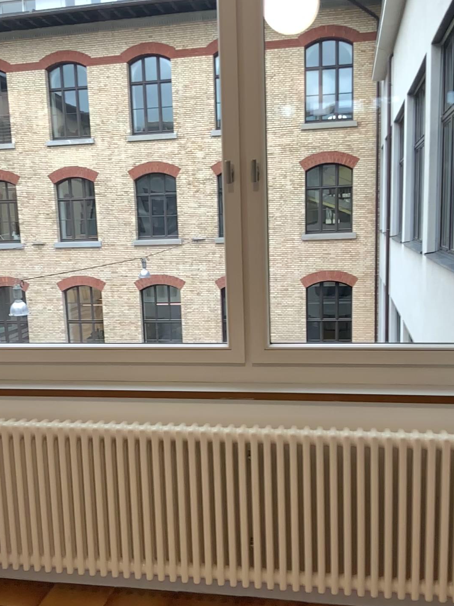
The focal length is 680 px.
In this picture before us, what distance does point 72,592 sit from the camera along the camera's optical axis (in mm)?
2609

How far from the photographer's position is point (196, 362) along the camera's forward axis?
2.57m

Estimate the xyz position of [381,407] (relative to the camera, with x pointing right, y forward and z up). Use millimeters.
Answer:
(556, 2440, -373)

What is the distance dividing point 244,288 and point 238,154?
0.48m

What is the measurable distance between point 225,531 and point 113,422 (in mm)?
578

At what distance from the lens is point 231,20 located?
2372 mm

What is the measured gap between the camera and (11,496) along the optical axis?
260 cm

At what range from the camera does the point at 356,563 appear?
7.84ft

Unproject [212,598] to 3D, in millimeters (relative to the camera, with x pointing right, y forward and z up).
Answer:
(-54, 2559, -1134)

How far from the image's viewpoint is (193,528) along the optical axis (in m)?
2.49

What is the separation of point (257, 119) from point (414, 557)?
1.63 m

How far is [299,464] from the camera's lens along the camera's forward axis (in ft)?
7.91

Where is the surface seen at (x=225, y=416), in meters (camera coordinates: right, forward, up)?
(-0.01, 2.51, -0.42)

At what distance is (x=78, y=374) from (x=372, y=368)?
112cm

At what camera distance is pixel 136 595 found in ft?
8.53

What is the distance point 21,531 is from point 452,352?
1.78 m

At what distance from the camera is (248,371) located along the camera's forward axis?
8.35 ft
